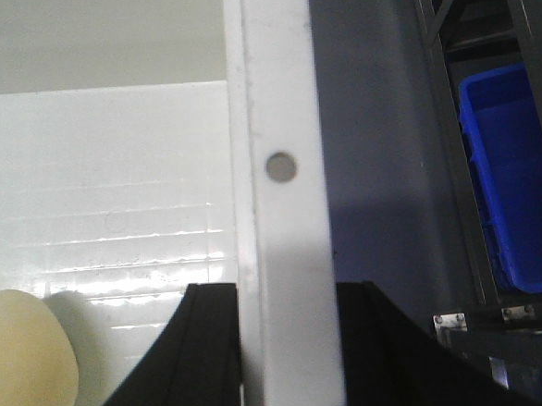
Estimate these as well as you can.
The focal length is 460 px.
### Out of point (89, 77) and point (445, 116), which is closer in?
point (89, 77)

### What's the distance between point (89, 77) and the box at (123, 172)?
approx. 2.6 inches

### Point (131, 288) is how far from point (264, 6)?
approx. 9.7 inches

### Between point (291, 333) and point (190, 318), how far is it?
approx. 1.0 inches

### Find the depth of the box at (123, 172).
approx. 12.2 inches

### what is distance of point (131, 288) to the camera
approx. 11.7 inches

